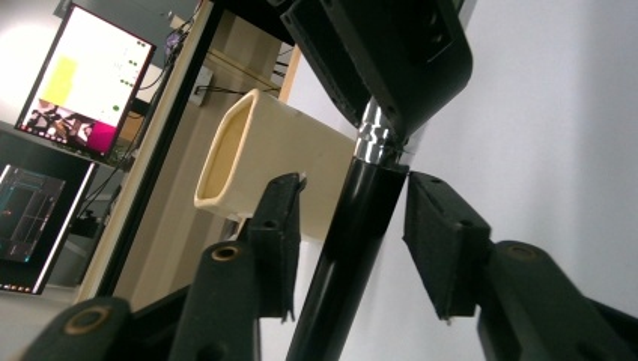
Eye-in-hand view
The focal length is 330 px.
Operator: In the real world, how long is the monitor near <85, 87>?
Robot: Roughly 58.5 centimeters.
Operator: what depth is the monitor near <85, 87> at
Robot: Close to 145.1 centimeters.
